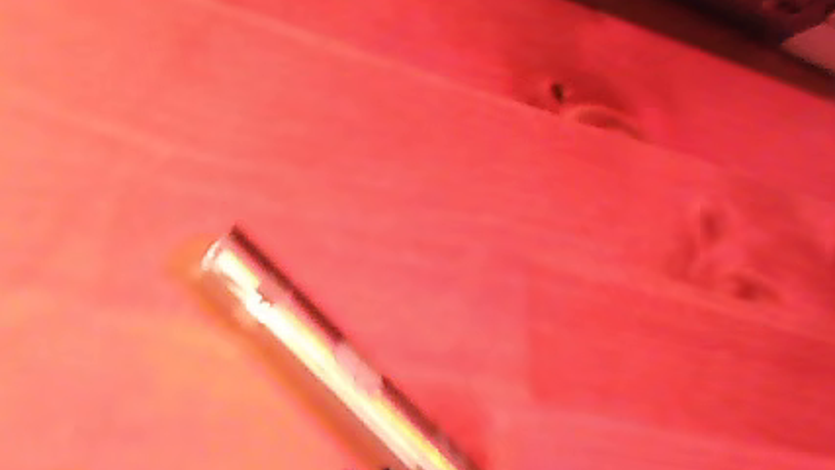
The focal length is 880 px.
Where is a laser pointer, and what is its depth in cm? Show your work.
Pixel: (364, 404)
Edges: (358, 422), (396, 383)
Size in pixels = √((396 − 358)² + (422 − 383)²) = 54 px
True size ≈ 1.4 cm
Depth = focal length × true size / size in pixels = 880 × 1.4 / 54 = 22.8 cm
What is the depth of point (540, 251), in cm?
26.9
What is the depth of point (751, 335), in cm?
29.6
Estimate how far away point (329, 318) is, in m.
0.233
